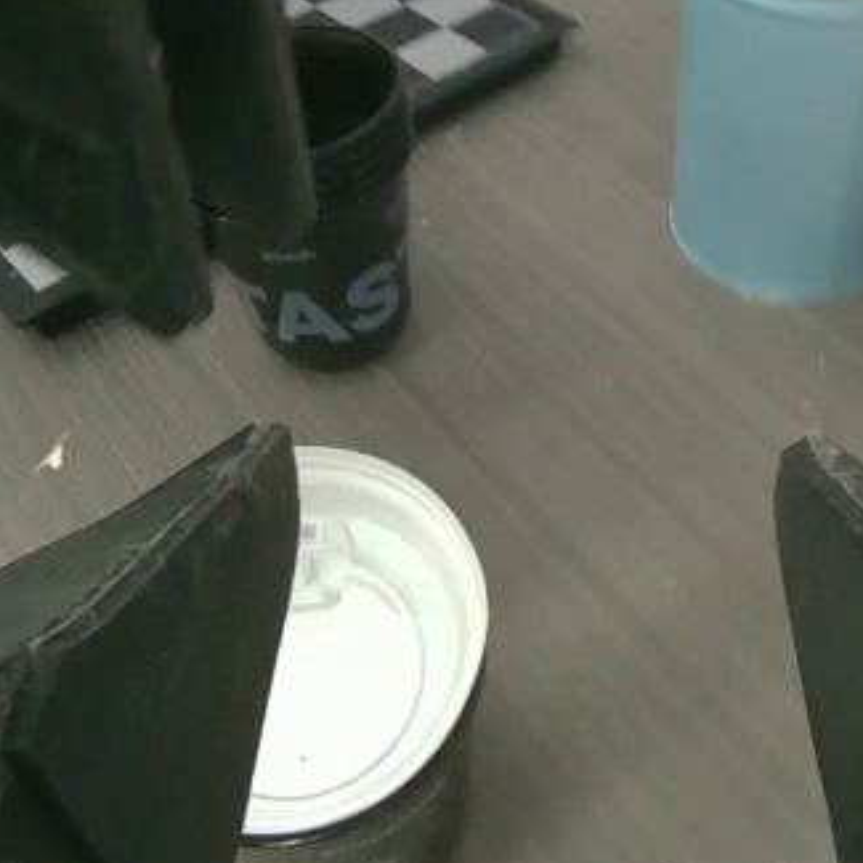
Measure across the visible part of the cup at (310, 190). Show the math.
Actual size ≈ 13.0 cm
Opposite edges: (307, 364), (313, 25)
Size in pixels = √((313 − 307)² + (364 − 25)²) = 339 px
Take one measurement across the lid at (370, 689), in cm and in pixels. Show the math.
Actual size ≈ 7.9 cm
Opposite edges: (353, 816), (401, 472)
Size in pixels = √((401 − 353)² + (816 − 472)²) = 347 px
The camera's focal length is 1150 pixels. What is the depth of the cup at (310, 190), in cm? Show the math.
Depth = focal length × actual size ÷ size in pixels = 1150 × 13.0 ÷ 339 = 44.1 cm
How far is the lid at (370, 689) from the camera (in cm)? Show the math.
Depth = focal length × actual size ÷ size in pixels = 1150 × 7.9 ÷ 347 = 26.2 cm
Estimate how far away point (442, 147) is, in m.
0.570
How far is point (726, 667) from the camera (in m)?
0.368
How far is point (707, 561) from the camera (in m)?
0.396
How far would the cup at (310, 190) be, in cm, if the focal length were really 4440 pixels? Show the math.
Depth = focal length × actual size ÷ size in pixels = 4440 × 13.0 ÷ 339 = 170.3 cm
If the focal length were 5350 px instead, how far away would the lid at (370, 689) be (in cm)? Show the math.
Depth = focal length × actual size ÷ size in pixels = 5350 × 7.9 ÷ 347 = 121.8 cm
